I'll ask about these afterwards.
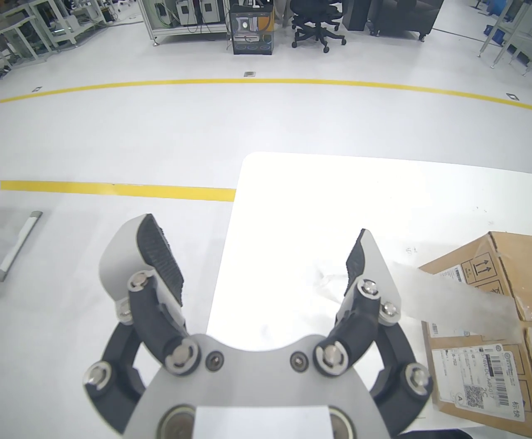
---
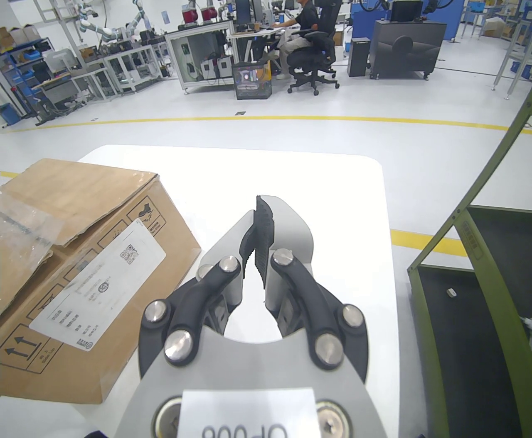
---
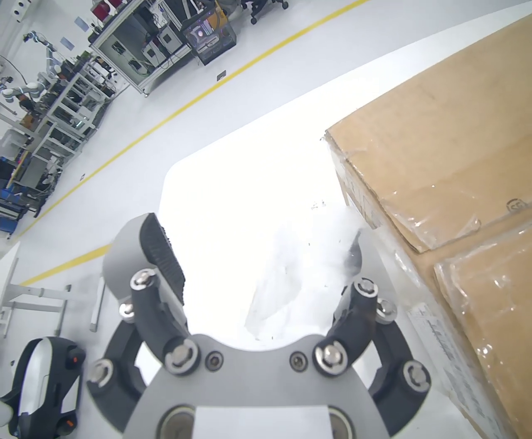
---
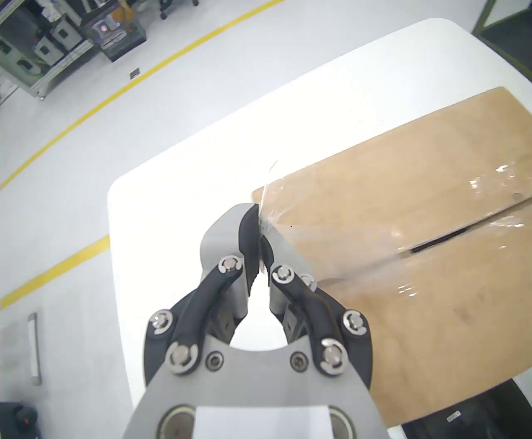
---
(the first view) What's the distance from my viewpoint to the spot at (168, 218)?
The spot at (168, 218) is at a depth of 119.5 cm.
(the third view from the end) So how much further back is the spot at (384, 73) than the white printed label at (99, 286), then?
The depth offset of the spot at (384, 73) relative to the white printed label at (99, 286) is 247.4 cm.
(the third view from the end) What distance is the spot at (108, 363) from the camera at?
The spot at (108, 363) lies at roughly 21.5 cm from the camera.
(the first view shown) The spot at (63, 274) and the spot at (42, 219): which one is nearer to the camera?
Measured from the camera, the closer of the spot at (63, 274) and the spot at (42, 219) is the spot at (63, 274).
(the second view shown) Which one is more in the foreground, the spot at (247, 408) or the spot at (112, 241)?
Of the spot at (112, 241) and the spot at (247, 408), the one nearer the lens is the spot at (247, 408).
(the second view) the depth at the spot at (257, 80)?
The distance from the camera to the spot at (257, 80) is 258.5 cm.
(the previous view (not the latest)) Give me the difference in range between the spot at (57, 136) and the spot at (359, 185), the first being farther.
With the spot at (359, 185) set to zero depth, the spot at (57, 136) sits at 334.1 cm.
